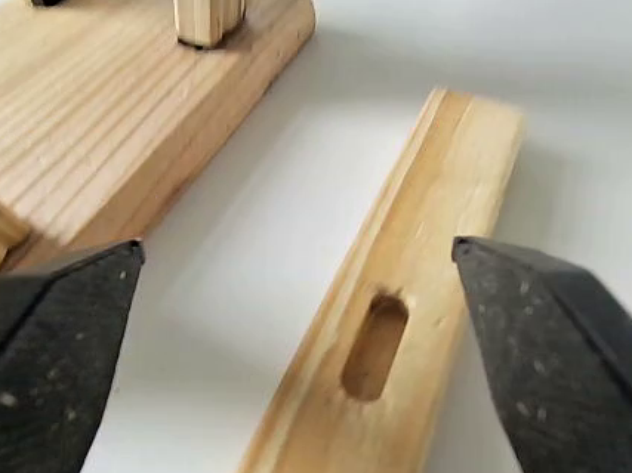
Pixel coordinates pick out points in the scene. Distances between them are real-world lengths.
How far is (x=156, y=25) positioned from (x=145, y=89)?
0.047 metres

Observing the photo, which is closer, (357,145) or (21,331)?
(21,331)

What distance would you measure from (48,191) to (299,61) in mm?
129

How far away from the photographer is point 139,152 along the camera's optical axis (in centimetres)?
15.0

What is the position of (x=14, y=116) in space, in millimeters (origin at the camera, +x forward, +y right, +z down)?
(163, -111, -45)

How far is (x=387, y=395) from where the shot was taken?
108 mm

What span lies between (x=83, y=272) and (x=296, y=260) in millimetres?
80

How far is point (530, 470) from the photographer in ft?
0.237

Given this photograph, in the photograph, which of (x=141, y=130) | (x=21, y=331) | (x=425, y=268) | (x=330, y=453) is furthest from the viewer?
(x=141, y=130)

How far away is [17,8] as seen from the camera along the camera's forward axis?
0.211 meters

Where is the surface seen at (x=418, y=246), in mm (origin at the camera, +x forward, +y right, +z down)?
(131, 30, 3)

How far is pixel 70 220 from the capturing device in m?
0.134

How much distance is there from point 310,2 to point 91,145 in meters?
0.131

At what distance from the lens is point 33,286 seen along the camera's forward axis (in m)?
0.067

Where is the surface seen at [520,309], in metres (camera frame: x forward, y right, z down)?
(0.076, 0.034, 0.012)

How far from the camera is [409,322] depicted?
118 mm

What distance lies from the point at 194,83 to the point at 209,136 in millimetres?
21

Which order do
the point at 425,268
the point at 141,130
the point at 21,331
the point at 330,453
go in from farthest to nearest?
the point at 141,130
the point at 425,268
the point at 330,453
the point at 21,331

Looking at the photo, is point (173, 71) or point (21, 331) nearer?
point (21, 331)

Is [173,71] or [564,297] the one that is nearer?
[564,297]

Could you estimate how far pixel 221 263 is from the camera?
0.151 metres

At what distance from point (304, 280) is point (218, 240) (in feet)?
0.114

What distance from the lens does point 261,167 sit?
0.577ft
